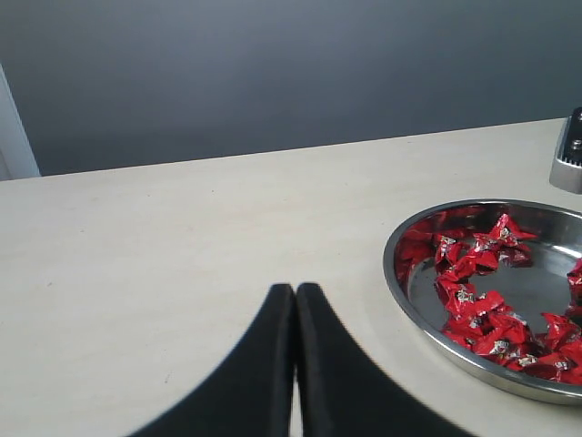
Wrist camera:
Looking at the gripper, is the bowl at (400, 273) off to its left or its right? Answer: Right, judging by the image.
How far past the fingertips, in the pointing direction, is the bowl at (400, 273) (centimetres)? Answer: Estimated 26.5 centimeters.
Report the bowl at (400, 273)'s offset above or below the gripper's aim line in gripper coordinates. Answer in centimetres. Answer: Move 14.0 centimeters down.
